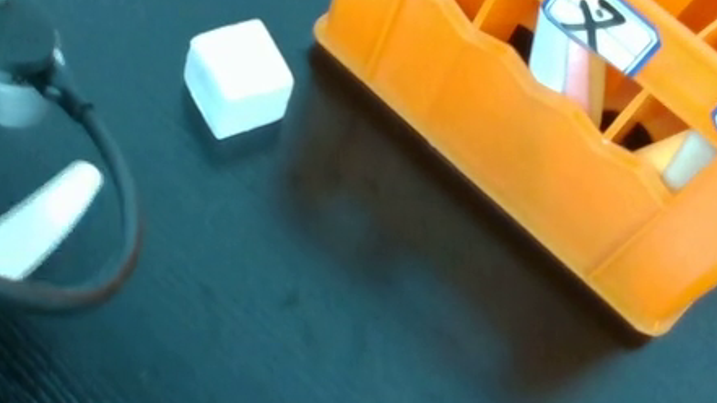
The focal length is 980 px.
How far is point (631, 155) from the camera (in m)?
0.358
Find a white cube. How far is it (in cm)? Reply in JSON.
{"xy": [238, 77], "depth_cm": 40.9}
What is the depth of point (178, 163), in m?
0.413
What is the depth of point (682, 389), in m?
0.406
